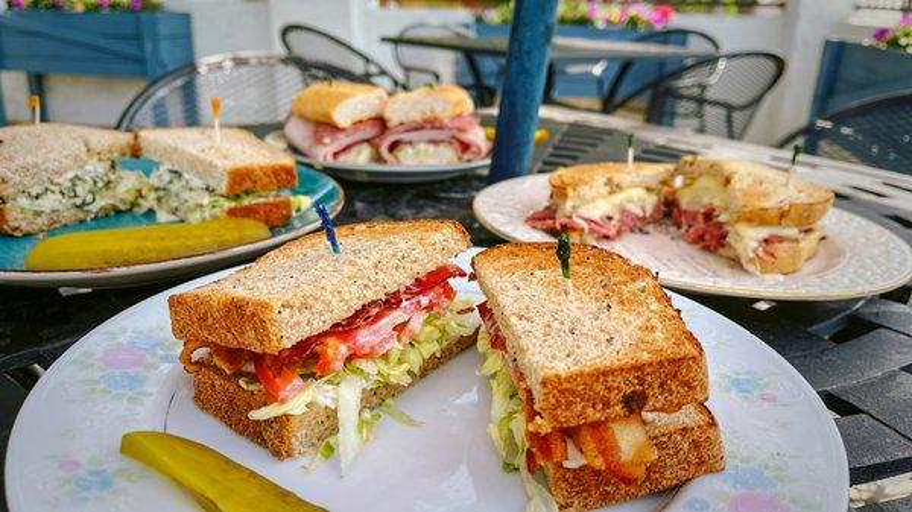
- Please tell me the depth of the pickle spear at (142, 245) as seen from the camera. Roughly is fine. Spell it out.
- Sixteen inches
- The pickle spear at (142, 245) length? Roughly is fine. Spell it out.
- Five inches
